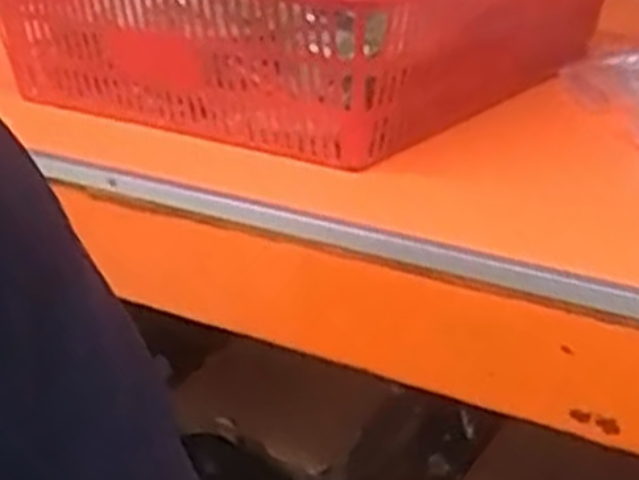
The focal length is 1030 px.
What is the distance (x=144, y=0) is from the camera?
574 mm

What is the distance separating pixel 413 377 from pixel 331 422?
0.909m

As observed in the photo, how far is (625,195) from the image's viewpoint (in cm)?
58.5

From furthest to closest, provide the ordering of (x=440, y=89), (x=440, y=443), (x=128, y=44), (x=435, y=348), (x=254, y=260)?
(x=440, y=443) > (x=440, y=89) > (x=128, y=44) > (x=254, y=260) > (x=435, y=348)

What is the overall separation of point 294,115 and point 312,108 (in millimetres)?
13

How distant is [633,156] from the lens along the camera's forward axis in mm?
571

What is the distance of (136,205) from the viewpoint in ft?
1.721

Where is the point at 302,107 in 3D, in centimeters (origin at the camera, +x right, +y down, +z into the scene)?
(-0.9, -6.9, 53.6)

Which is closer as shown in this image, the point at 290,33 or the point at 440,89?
the point at 290,33

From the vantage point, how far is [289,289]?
0.489 metres

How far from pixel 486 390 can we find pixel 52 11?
353mm

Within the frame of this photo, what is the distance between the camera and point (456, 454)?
131.8 cm

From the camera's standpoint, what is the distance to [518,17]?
2.288 feet

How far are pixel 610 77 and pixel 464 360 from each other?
0.315 m

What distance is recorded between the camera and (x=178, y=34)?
0.565 meters

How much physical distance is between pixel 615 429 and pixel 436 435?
902mm

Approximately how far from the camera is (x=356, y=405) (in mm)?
1329

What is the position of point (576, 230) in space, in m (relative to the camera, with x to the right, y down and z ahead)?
(0.164, -0.006, 0.650)

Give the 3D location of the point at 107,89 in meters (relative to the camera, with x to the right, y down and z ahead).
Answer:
(-0.126, -0.090, 0.616)

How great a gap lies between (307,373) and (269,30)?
0.852 metres

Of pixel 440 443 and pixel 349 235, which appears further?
pixel 440 443

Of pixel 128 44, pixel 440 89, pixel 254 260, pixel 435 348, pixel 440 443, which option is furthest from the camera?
pixel 440 443

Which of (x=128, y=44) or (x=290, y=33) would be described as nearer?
(x=290, y=33)
